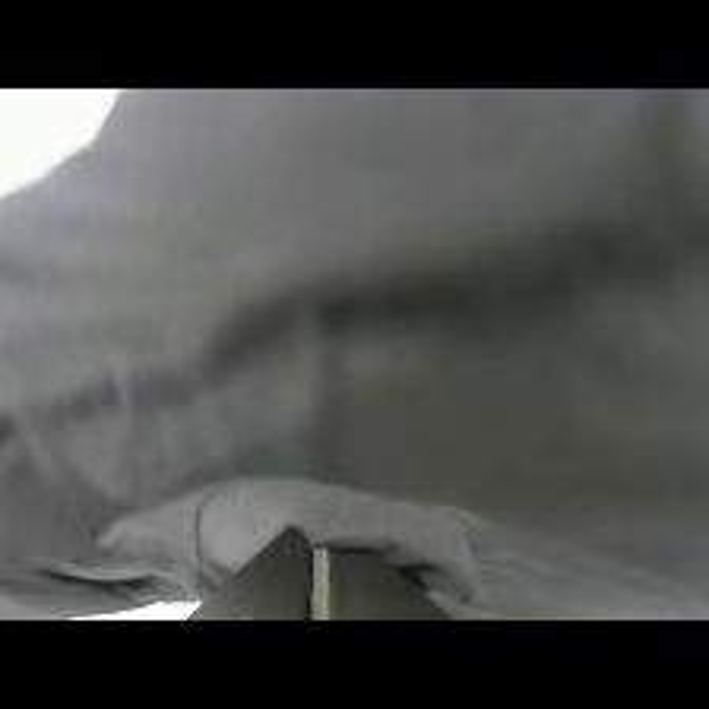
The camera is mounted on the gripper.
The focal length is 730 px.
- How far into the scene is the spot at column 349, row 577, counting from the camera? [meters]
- Around 0.151 m
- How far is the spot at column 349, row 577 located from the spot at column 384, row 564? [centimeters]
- Around 1.0 cm
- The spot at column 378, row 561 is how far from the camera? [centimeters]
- Around 15.9 cm
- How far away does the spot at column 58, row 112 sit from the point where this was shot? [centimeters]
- Around 42.5 cm
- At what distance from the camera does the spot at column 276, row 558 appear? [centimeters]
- Around 16.0 cm
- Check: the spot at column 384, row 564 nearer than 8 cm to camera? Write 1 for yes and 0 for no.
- 0
